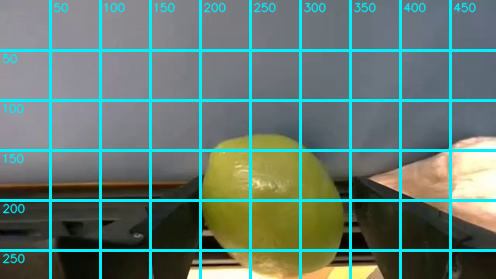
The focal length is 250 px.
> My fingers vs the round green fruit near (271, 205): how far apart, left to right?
Left by 0.3 cm
